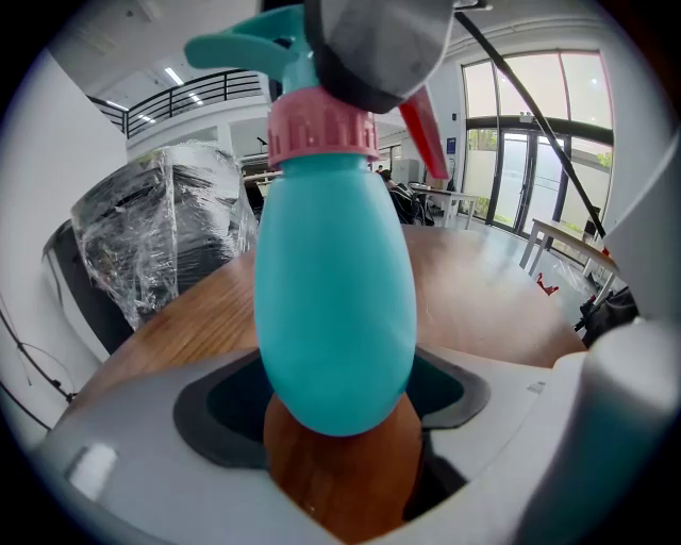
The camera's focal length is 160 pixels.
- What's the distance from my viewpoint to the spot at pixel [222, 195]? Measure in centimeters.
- That's 37.2 centimeters.
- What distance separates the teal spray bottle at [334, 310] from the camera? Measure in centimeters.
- I'd estimate 4.6 centimeters.
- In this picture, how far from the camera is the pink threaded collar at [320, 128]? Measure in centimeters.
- Close to 4.0 centimeters.
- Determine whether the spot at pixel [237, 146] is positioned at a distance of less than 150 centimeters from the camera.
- No.
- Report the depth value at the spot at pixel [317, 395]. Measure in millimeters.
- About 53 millimeters.
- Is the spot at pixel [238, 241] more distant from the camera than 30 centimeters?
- Yes.
